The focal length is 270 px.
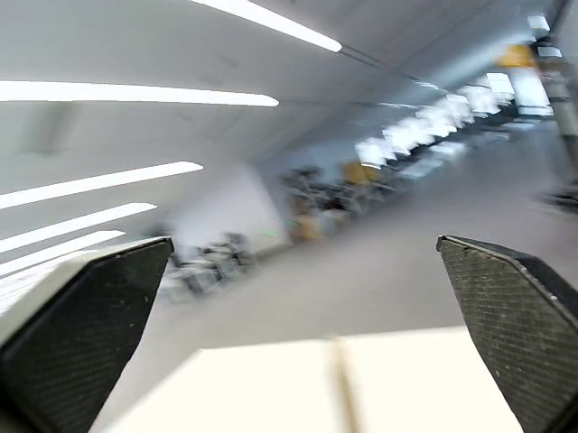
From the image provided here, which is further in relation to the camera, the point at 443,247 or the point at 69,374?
the point at 443,247

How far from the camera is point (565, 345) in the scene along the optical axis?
5.3 centimetres

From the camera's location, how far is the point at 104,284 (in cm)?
6.6

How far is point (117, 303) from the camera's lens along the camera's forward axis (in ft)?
0.229

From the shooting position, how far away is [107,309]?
0.218 feet

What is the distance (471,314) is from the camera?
0.083 m

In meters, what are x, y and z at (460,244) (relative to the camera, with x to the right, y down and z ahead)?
(0.050, 0.005, 0.087)

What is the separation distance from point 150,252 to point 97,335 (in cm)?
2.7

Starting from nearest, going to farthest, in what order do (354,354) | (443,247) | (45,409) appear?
(45,409) < (443,247) < (354,354)

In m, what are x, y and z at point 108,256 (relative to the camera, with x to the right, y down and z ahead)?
(-0.047, 0.007, 0.067)

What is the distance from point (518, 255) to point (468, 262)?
0.017 m

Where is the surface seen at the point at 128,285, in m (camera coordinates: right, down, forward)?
(-0.046, 0.015, 0.074)

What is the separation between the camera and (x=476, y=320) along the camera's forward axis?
79 millimetres

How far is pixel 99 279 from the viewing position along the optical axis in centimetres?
6.4

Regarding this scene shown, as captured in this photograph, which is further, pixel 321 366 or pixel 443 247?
pixel 321 366

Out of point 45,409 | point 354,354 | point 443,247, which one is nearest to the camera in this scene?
point 45,409

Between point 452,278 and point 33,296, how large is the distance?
0.372ft

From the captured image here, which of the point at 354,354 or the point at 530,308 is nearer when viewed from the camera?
the point at 530,308

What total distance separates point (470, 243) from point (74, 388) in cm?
10.6

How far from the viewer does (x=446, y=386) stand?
1.389 feet

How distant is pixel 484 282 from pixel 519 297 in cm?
1.3

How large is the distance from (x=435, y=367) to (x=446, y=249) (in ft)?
1.554

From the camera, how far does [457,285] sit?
0.294 ft
